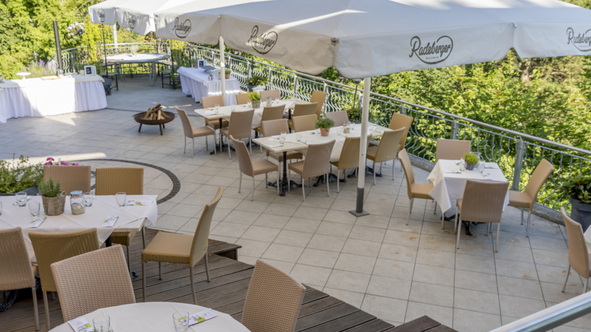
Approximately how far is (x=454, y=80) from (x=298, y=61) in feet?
72.5

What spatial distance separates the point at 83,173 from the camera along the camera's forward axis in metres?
5.36

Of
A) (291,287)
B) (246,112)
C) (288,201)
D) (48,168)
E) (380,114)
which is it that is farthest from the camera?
(380,114)

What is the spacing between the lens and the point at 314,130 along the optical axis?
306 inches

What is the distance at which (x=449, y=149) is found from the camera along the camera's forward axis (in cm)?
702

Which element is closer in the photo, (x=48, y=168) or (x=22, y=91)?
(x=48, y=168)

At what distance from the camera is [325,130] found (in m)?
7.45

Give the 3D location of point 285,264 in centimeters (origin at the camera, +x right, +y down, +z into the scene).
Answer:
(-11, 104, 530)

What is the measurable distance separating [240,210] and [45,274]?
3.10m

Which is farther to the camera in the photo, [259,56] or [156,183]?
[156,183]

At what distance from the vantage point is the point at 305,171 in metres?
6.87

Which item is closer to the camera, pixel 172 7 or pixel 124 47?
pixel 172 7

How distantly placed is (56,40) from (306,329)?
35.0 feet

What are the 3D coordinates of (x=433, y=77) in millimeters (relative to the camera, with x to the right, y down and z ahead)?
(6800, -4394, 24750)

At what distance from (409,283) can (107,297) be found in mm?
2968

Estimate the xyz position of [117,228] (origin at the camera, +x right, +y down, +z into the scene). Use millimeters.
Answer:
(-1523, 534, 4187)

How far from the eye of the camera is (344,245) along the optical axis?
18.9 feet

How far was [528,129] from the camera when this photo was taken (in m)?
19.2

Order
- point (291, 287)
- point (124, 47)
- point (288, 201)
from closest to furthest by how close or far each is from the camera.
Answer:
1. point (291, 287)
2. point (288, 201)
3. point (124, 47)

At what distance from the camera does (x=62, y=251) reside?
12.3 feet

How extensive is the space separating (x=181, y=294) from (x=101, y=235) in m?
0.90

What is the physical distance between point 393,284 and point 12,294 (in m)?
3.55

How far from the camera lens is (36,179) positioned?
5319 mm
